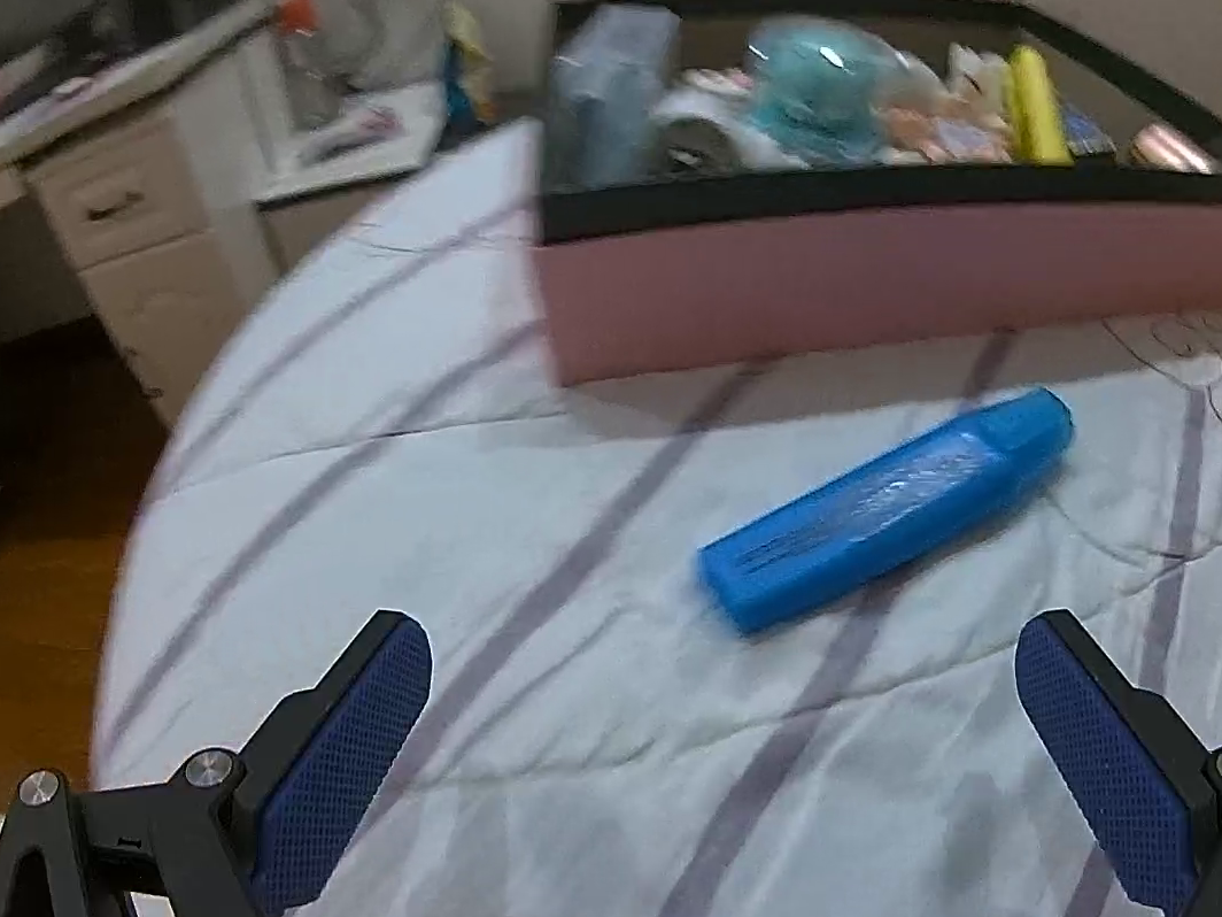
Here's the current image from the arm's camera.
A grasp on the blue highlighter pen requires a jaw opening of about 2.4 cm.
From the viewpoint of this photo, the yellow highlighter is 22.3 cm away.
